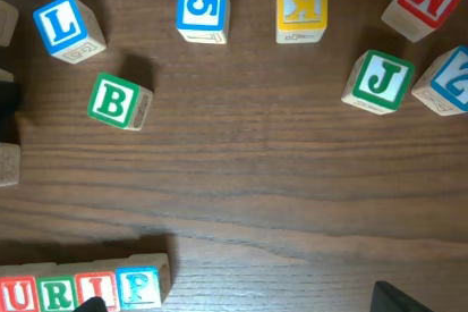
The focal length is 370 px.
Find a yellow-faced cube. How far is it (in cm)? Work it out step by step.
Position in the image: (301, 14)
Endpoints: (277, 13), (326, 13)
Size in pixels = 326 - 277 = 49 px
Actual size: about 3.0 cm
Depth = focal length * actual size / size in pixels = 370 * 3.0 / 49 = 22.7 cm
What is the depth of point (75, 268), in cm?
27.3
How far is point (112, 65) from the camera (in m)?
0.269
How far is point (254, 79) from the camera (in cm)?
26.0
